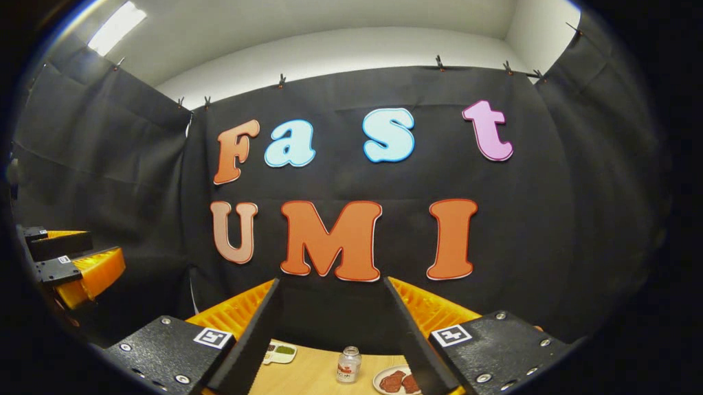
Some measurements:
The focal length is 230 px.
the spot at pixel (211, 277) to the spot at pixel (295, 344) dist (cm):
49.9
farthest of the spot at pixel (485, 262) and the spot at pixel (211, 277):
spot at pixel (211, 277)
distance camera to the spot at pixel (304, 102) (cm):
84.9
